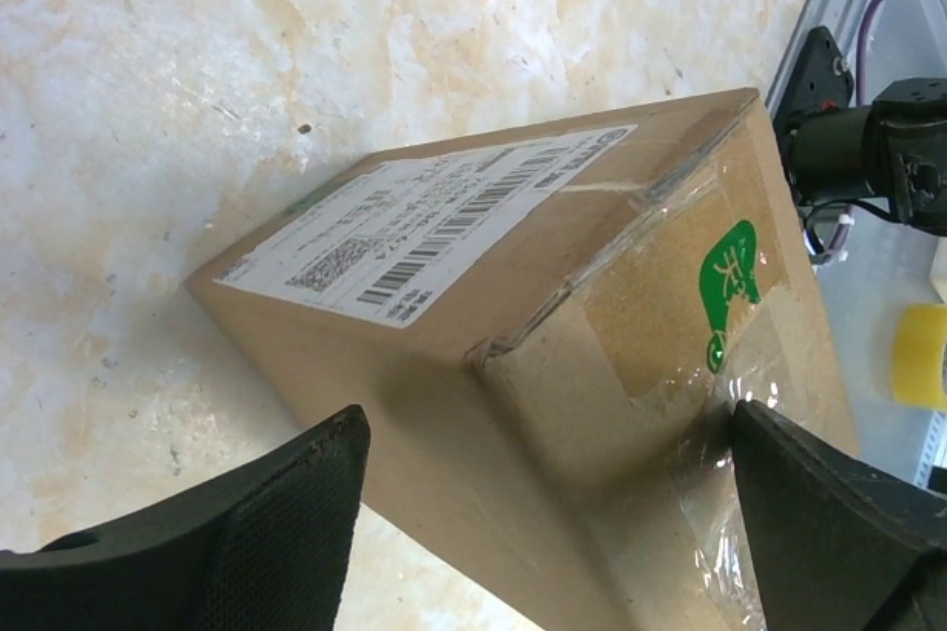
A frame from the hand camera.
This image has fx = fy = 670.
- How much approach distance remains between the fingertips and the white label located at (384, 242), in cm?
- About 4.6 cm.
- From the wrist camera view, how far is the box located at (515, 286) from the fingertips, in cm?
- About 4.2 cm.
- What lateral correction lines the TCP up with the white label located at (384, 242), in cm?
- 4.3 cm left.
